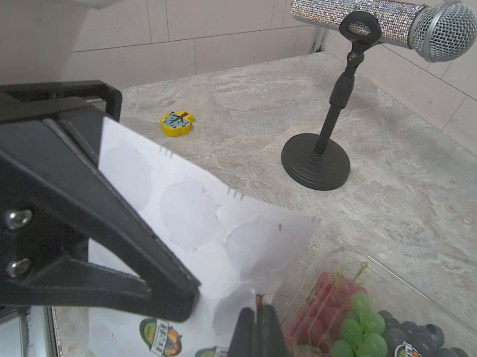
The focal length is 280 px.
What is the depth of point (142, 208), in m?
0.09
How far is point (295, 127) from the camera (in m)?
0.54
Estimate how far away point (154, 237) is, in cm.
9.3
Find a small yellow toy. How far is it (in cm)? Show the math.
Pixel: (177, 123)
Edge pixels: (160, 124), (192, 123)
Size in the image = sqrt((192 - 160)**2 + (124 - 123)**2) = 32 px
True size ~ 5.1 cm
Distance from the camera = focal length * true size / size in the image = 280 * 5.1 / 32 = 44.6 cm
